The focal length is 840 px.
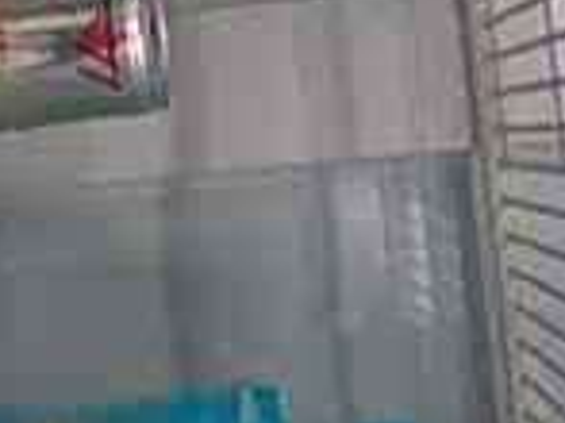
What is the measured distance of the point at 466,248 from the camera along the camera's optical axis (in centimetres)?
45.6

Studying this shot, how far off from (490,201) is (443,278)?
54 mm

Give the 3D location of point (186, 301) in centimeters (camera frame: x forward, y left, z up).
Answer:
(45.8, 5.3, -4.9)

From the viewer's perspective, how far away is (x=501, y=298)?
427 mm

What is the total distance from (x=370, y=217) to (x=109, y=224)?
13.9cm

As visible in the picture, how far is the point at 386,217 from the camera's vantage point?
454 mm

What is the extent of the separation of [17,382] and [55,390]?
22mm

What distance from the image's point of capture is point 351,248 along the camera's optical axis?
1.495 feet

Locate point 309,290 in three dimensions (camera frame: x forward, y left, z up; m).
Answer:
(0.458, -0.012, -0.041)

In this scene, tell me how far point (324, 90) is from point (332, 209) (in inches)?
2.59

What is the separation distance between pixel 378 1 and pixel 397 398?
0.673 feet

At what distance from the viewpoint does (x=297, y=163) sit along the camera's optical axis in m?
0.431

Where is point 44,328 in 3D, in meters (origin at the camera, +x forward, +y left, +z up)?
(0.455, 0.132, -0.065)

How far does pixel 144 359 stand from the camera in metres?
0.461

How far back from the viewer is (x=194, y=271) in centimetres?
45.6

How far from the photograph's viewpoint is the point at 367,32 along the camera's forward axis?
0.423 m

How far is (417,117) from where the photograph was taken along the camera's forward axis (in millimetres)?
429

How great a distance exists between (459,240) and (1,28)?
0.915ft
